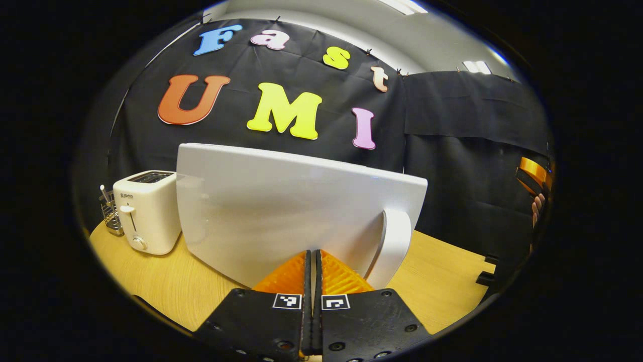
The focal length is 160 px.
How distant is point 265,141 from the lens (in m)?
0.668

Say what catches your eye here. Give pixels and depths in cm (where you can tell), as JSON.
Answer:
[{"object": "white microwave door", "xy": [281, 206], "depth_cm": 14.1}, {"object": "wire holder", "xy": [111, 215]}, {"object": "white toaster", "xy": [145, 211]}, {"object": "wooden table", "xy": [442, 271]}]

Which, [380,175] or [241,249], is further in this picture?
[241,249]

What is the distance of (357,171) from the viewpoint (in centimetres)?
13.0

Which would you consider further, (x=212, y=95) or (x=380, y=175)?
(x=212, y=95)

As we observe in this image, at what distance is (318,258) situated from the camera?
5.02 inches

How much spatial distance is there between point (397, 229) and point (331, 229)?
0.193 ft

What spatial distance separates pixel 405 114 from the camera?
40.97 inches

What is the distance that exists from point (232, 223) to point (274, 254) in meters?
0.058

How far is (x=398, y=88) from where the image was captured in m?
1.016

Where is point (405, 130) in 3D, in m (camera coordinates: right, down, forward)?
(0.670, -0.462, 1.059)

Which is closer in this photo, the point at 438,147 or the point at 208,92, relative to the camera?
the point at 208,92

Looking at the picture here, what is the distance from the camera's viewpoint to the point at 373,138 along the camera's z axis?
95.0cm

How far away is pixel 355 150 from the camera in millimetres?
904

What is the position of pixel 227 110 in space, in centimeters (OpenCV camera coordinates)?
(-40.1, -36.2, 55.1)

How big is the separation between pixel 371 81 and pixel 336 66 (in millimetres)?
305

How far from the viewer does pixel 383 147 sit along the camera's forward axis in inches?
39.47

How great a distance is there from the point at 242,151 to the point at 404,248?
0.175m
